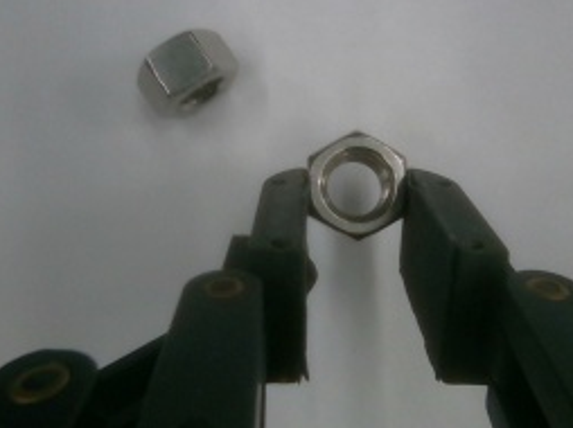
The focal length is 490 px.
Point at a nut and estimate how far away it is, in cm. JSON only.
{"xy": [190, 68], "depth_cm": 10.9}
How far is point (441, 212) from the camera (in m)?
0.079
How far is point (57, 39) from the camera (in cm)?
12.7
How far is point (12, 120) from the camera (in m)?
0.127
